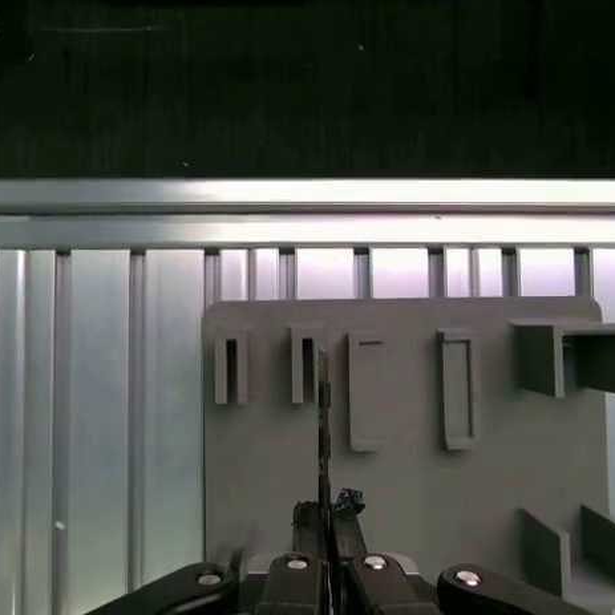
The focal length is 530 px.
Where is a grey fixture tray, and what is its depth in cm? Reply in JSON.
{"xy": [469, 416], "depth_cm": 26.0}
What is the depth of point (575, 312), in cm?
27.4
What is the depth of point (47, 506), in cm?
27.1
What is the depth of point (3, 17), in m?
1.095
